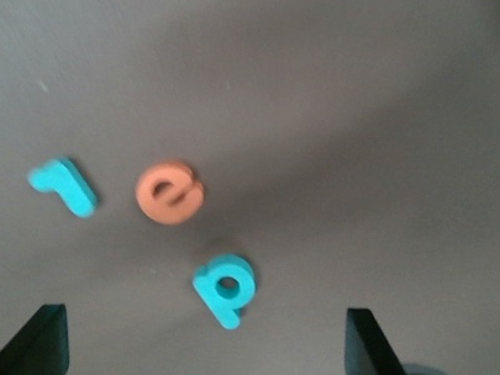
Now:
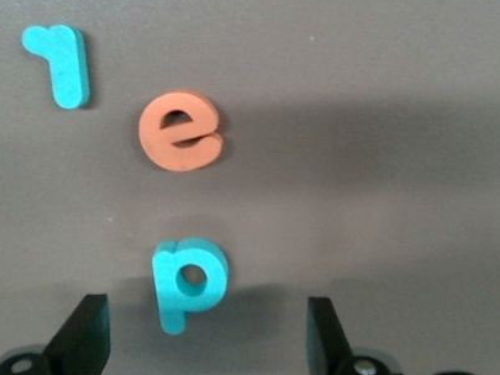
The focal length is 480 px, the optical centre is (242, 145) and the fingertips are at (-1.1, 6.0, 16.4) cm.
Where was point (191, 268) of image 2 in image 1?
[224, 279]
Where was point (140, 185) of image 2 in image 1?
[161, 239]
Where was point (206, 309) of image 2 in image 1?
[247, 302]
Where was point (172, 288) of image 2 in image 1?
[216, 297]
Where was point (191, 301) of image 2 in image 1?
[235, 301]
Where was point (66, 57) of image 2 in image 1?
[66, 183]
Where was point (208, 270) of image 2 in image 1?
[236, 276]
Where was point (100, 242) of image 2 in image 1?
[151, 288]
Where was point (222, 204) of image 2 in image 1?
[225, 226]
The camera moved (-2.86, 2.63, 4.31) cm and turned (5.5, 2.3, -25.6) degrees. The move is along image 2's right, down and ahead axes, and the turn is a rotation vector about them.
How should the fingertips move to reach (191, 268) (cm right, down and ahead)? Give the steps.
Match in image 1: (224, 279)
Lens distortion: small
With the camera's turn undone = (224, 279) rotated by (-5.5, -2.3, 25.6) degrees = (136, 303)
Disparity in x = 136 - 191 = -55 px
Pixels from centre = 136 - 242 = -106 px
Depth = (focal length * move right - pixels from centre * move ahead) / disparity = (480 * (-2.86) - (-106) * 4.31) / (-55) = (-1372.8 - (-456.86)) / (-55) = -915.94 / (-55) = 16.7 cm
Right of the camera = (x - centre x) * depth / focal length = (191 - 242) * 16.7 / 480 = -1.8 cm
Down from the camera = (y - centre y) * depth / focal length = (268 - 145) * 16.7 / 480 = 4.3 cm
From the fingertips = (right, down, depth) - fingertips = (-1.8, 4.3, 16.7) - (-1.1, 6.0, 16.4) = (-0.7, -1.7, 0.3) cm
If I closed now, would that point be between the fingertips? maybe
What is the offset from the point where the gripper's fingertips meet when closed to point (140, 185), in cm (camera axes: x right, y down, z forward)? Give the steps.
Match in image 1: (161, 239)
Lens distortion: small
With the camera's turn undone = (161, 239) rotated by (-5.5, -2.3, 25.6) degrees = (96, 237)
Disparity in y = 237 - 185 = 52 px
Pixels from centre = 237 - 145 = 92 px
Depth = (focal length * move down - pixels from centre * move ahead) / disparity = (480 * 2.63 - 92 * 4.31) / 52 = (1262.4 - 396.52) / 52 = 865.88 / 52 = 16.7 cm
Right of the camera = (x - centre x) * depth / focal length = (140 - 242) * 16.7 / 480 = -3.5 cm
Down from the camera = (y - centre y) * depth / focal length = (185 - 145) * 16.7 / 480 = 1.4 cm
From the fingertips = (right, down, depth) - fingertips = (-3.5, 1.4, 16.7) - (-1.1, 6.0, 16.4) = (-2.4, -4.6, 0.3) cm
If I closed now, would that point be between the fingertips? no
